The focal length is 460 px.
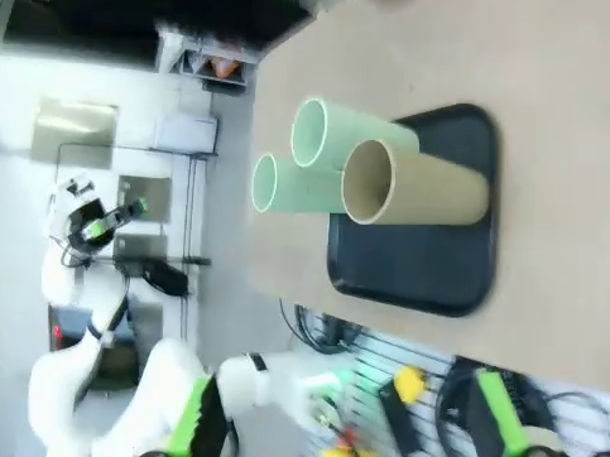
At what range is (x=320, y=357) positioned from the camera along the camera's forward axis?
99.3cm

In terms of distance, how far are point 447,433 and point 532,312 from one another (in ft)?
1.205

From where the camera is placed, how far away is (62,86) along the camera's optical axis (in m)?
3.732

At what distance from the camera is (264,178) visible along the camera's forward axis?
0.696 meters

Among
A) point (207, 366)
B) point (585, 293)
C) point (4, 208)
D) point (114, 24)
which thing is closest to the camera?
point (585, 293)

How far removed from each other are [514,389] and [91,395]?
12.641 feet

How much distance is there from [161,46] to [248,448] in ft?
12.371

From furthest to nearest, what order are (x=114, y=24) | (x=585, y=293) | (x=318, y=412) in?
(x=114, y=24)
(x=318, y=412)
(x=585, y=293)

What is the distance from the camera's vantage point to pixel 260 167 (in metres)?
0.692

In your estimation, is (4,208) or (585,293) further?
(4,208)

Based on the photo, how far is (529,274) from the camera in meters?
0.446

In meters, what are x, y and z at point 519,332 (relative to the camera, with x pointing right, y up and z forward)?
(0.232, -0.111, 0.450)

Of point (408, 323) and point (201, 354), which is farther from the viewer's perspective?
point (201, 354)

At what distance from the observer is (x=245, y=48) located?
3174mm

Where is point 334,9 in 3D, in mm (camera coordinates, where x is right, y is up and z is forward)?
(51, 437, 843)

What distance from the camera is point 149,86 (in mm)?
4131

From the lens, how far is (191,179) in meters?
4.320

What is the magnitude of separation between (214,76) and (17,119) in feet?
6.216

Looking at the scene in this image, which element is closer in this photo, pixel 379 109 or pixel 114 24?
pixel 379 109

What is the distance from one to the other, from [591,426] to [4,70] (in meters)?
4.646

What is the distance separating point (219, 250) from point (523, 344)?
359.6cm

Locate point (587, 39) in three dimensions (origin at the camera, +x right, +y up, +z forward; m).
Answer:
(0.291, 0.204, 0.388)

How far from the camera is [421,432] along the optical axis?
76.4 centimetres
